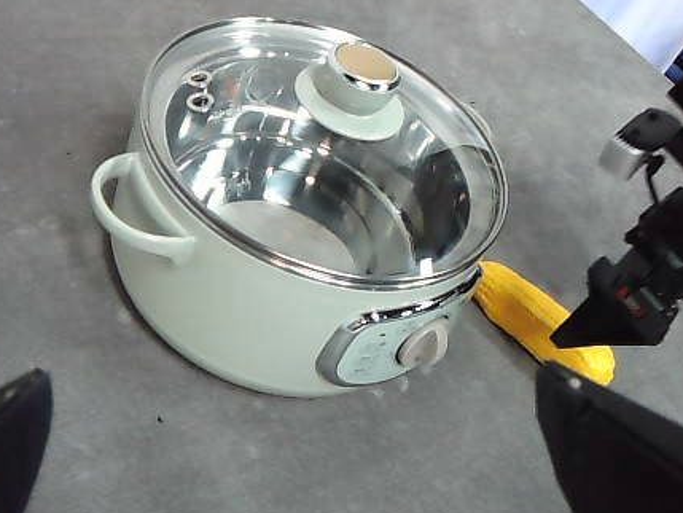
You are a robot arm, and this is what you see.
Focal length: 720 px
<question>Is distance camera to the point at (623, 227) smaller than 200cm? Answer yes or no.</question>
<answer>Yes.</answer>
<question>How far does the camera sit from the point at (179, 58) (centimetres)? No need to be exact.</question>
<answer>Its depth is about 45cm.</answer>
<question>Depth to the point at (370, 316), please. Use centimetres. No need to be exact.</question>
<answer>Depth: 40cm.</answer>
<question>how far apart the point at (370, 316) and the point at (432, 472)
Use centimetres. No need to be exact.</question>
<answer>Just about 15cm.</answer>
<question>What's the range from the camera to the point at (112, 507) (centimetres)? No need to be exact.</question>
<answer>Its depth is about 40cm.</answer>
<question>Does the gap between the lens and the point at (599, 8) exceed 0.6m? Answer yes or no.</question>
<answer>Yes.</answer>
